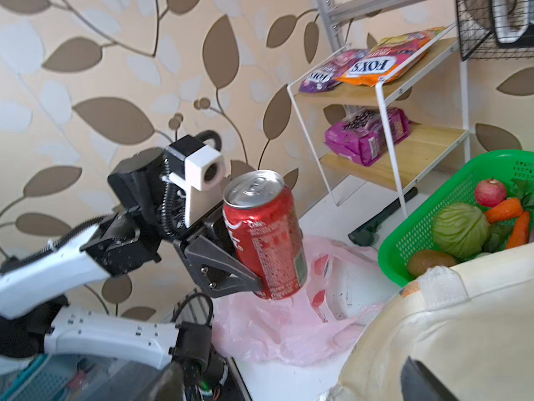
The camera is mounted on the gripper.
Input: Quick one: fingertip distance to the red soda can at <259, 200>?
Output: I'd put it at 15.4 centimeters.
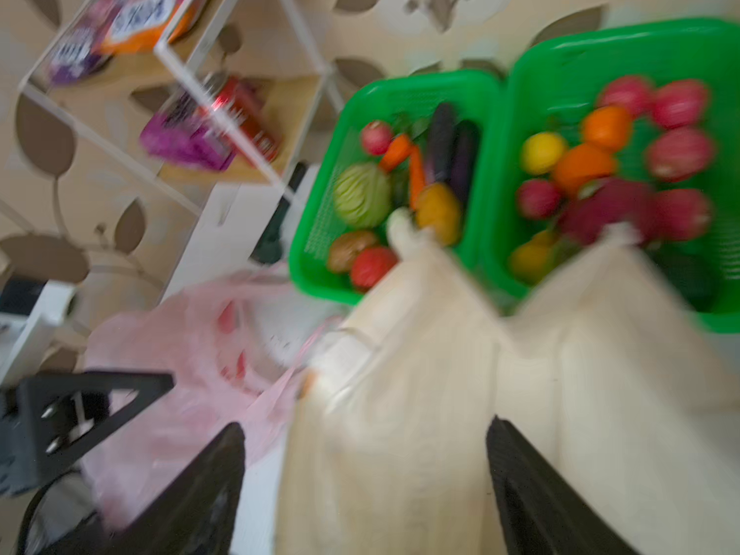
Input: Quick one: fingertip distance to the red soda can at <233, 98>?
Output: I'd put it at 43.0 centimeters.
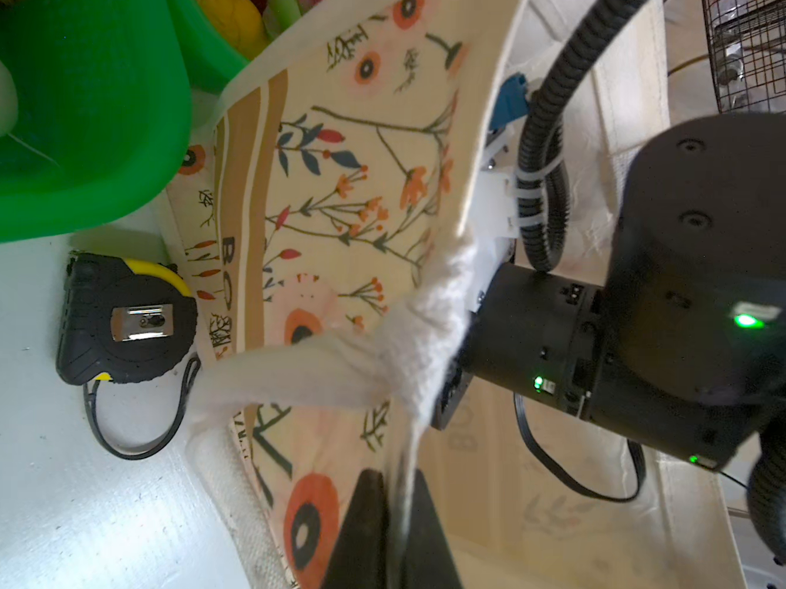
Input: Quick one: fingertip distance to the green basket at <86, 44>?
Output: I'd put it at 25.9 centimeters.
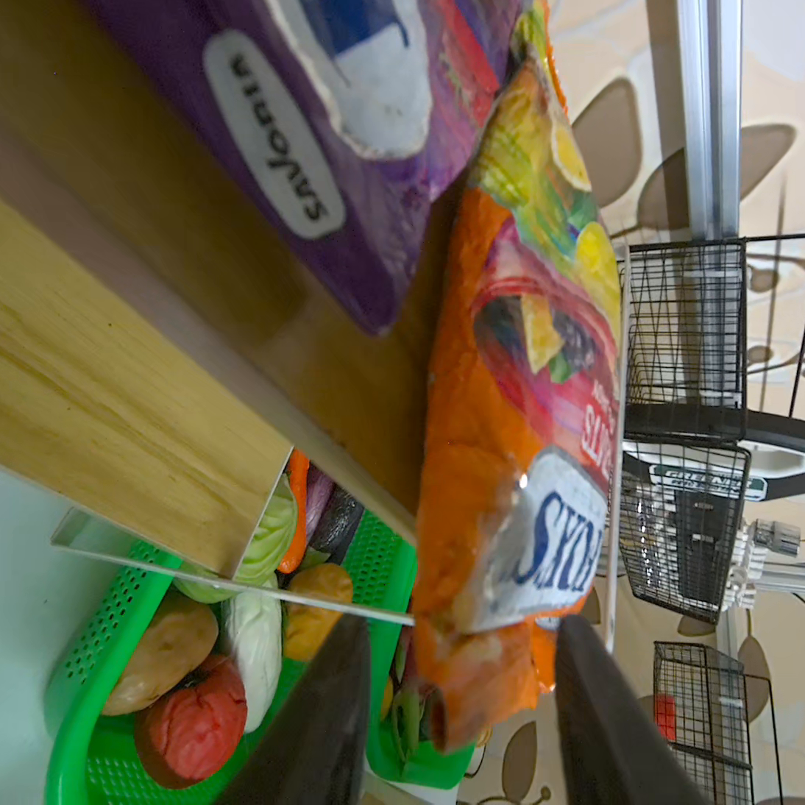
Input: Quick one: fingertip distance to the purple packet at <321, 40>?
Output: I'd put it at 9.6 centimeters.
